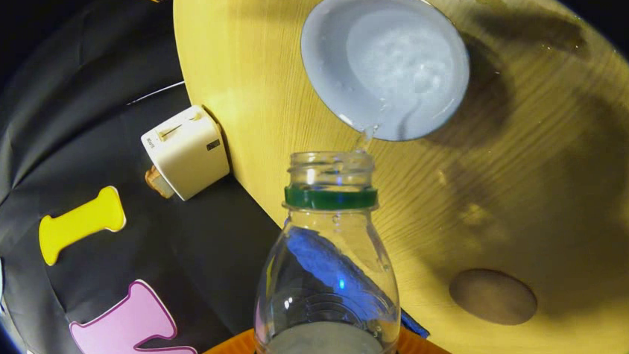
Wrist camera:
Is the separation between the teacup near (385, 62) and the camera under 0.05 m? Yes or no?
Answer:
no
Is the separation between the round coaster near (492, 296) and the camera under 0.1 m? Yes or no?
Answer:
no
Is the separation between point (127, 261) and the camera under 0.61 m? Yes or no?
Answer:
yes
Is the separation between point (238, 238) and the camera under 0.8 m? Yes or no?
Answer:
yes
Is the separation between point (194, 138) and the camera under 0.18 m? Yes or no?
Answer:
no
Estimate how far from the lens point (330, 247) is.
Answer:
about 0.074 m
